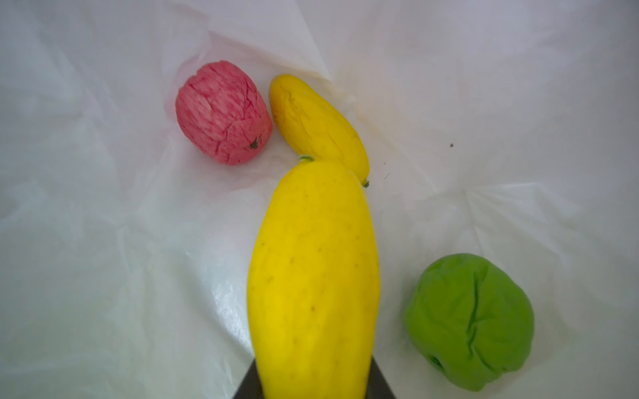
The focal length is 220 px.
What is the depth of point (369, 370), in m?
0.07
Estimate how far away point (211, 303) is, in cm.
16.5
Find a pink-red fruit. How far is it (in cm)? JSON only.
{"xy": [223, 112], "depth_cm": 15.5}
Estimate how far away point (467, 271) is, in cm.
15.0
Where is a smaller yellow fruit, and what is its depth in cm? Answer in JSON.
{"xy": [318, 124], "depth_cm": 18.3}
